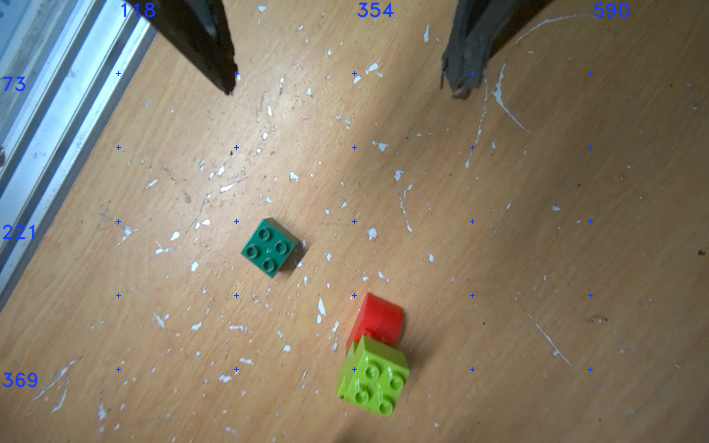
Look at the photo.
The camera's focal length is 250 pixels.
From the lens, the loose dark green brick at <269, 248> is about 19 centimeters away.
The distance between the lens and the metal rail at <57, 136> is 21 centimeters.
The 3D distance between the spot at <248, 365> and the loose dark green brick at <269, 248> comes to 11 centimeters.
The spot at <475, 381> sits 21 centimeters from the camera.
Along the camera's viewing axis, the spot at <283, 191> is 21 centimeters out.
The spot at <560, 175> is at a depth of 20 centimeters.
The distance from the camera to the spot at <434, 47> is 20 centimeters.
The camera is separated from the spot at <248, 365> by 22 centimeters.
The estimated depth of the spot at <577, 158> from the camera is 20 centimeters.
